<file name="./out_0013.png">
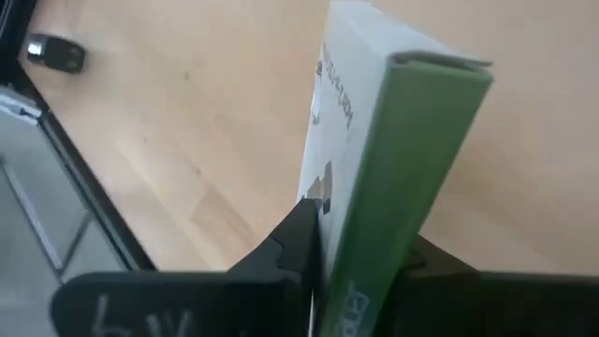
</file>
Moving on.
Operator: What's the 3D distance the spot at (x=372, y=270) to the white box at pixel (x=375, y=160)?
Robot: 24mm
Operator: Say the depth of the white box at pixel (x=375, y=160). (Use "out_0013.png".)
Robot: 49mm
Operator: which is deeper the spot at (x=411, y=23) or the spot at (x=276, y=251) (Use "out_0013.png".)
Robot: the spot at (x=411, y=23)
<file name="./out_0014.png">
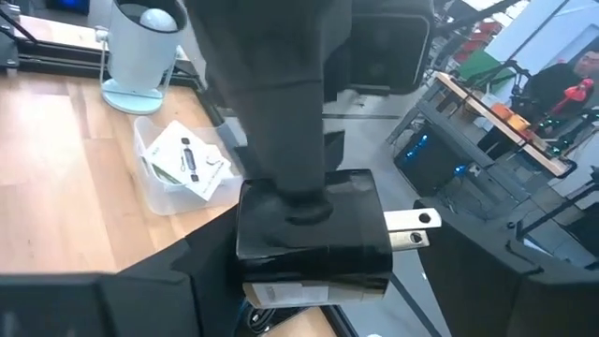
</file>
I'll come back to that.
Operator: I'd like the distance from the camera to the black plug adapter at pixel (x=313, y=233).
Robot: 86mm
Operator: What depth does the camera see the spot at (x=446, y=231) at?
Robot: 84mm
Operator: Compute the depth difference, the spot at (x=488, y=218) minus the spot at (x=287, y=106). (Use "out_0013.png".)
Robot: -52mm
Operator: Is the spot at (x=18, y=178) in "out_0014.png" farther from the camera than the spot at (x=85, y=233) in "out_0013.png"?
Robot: yes
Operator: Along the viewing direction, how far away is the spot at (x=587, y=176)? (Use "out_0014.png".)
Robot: 2694mm
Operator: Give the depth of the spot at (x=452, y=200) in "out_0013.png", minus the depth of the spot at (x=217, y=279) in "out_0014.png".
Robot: 63mm
